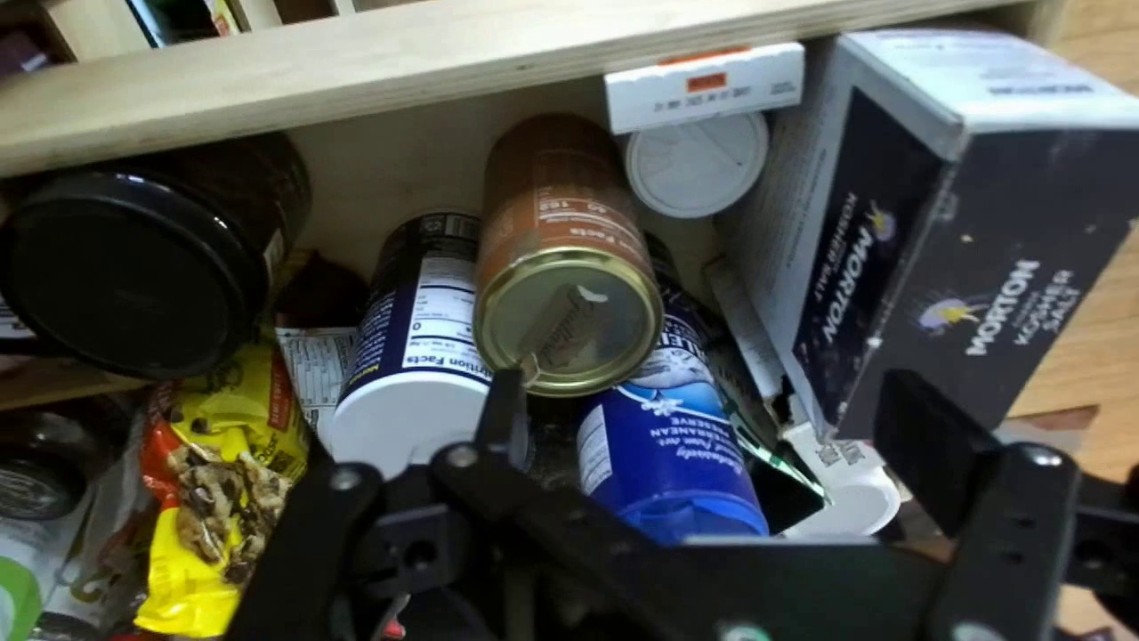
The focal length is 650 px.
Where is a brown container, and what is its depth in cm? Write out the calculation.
Pixel: (567, 304)
Edges: (479, 255), (647, 255)
Span in the image = 647 - 479 = 168 px
Real span: about 6.8 cm
Depth = focal length * real span / span in the image = 650 * 6.8 / 168 = 26.3 cm
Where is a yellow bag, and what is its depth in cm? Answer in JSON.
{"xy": [227, 439], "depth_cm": 31.0}
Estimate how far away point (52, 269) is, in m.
0.249
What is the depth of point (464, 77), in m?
0.237
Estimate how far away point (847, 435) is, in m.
0.249
